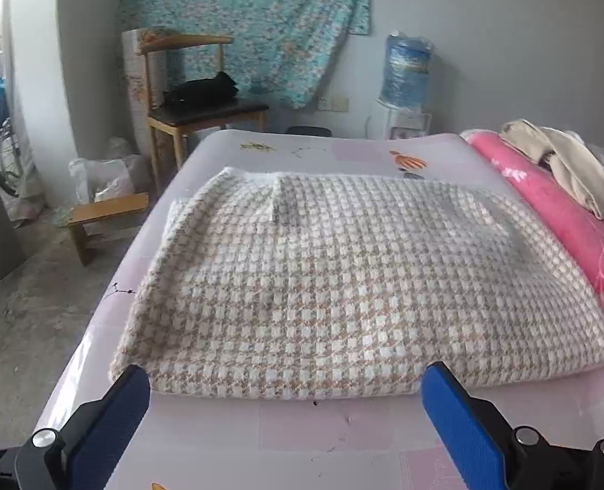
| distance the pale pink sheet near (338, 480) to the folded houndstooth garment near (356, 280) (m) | 0.16 |
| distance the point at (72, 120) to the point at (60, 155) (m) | 0.18 |
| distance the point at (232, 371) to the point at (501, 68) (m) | 2.40 |
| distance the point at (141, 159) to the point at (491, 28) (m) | 2.21 |
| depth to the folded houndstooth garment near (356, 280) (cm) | 28 |
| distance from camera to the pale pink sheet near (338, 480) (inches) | 7 |
